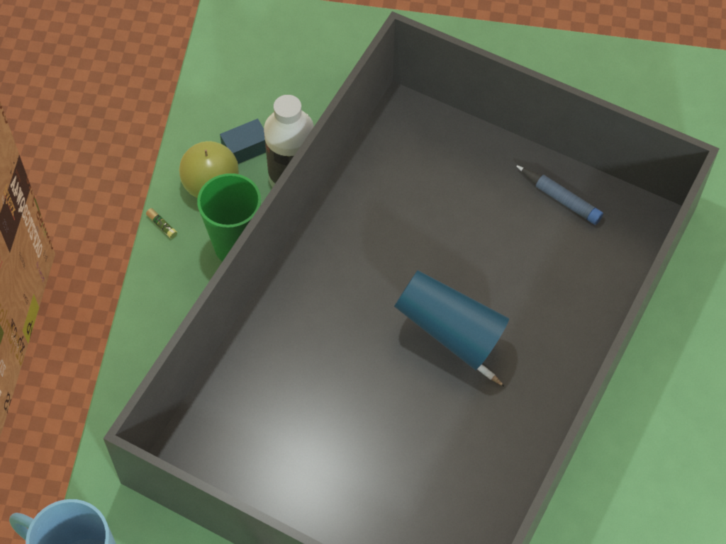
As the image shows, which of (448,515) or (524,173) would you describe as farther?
(524,173)

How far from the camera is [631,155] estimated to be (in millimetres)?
1621

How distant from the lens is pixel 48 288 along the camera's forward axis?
8.177 feet

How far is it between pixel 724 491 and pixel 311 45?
0.728m

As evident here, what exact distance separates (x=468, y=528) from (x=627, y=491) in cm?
17.2

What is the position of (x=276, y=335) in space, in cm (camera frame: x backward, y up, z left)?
(-156.5, -6.9, 9.4)

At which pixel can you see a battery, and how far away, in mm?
(162, 223), 1627 mm

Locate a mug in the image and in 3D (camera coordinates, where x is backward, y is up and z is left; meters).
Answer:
[64,525], at (-1.402, -0.248, 0.293)

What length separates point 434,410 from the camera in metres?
1.522

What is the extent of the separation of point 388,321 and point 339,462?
173mm

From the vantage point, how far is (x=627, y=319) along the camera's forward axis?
1.445 m

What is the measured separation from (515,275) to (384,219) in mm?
163

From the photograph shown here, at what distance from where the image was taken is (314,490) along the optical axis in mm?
1477

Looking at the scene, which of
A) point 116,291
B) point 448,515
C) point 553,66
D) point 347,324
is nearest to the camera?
point 448,515

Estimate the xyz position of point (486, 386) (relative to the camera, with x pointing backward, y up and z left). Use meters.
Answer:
(-1.536, -0.123, -0.132)

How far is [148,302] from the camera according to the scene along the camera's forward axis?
158.8cm

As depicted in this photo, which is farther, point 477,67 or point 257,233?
point 477,67

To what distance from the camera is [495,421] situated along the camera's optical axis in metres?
1.516

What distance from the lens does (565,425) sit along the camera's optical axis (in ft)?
4.969
